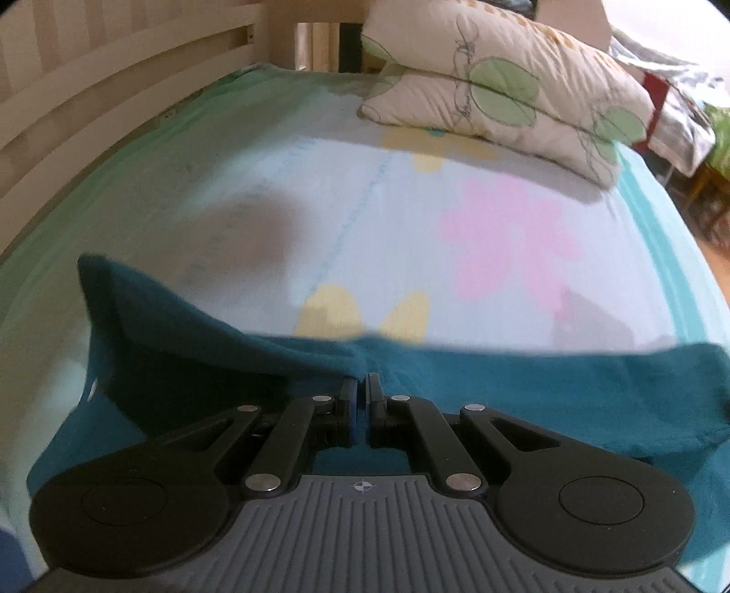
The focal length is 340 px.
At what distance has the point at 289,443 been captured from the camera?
0.077 meters

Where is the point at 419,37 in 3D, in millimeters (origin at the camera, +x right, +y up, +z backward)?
(95, 474, -450)

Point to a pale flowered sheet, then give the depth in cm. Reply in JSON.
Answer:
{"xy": [374, 215], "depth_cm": 38.8}

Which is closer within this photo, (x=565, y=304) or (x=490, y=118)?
(x=565, y=304)

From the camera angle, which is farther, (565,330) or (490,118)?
(490,118)

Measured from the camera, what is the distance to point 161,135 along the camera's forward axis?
0.546 m

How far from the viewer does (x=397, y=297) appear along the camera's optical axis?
309 millimetres

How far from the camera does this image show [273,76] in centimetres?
81.0

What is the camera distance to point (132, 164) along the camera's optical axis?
464 mm

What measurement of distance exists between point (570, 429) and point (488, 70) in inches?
22.44

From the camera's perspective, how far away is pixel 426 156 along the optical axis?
50.7 cm

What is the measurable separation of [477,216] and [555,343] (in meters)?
0.193

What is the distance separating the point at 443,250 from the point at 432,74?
41.1cm

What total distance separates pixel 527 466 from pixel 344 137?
0.587 meters

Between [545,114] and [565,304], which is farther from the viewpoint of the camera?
[545,114]

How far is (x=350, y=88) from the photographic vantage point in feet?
2.380

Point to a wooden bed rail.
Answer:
[91,101]

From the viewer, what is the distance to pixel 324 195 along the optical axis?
0.410m

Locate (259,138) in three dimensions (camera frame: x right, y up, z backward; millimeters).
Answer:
(-183, 301, -526)
